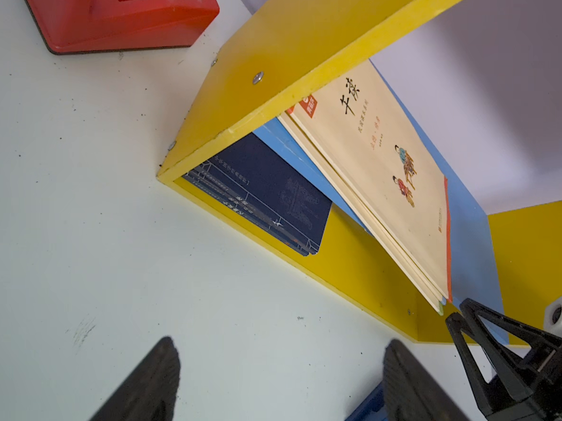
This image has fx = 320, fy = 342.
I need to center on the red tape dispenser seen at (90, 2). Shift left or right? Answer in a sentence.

From the hand's current position, the red tape dispenser seen at (90, 2) is to the left.

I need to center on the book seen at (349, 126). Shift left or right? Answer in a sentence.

From the hand's current position, the book seen at (349, 126) is to the right.

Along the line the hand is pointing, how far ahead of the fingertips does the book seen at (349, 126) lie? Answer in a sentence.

Depth-wise, along the approach, the book seen at (349, 126) lies in front of the fingers by 21.6 centimetres.

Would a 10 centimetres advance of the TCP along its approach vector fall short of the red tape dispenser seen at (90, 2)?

Yes.

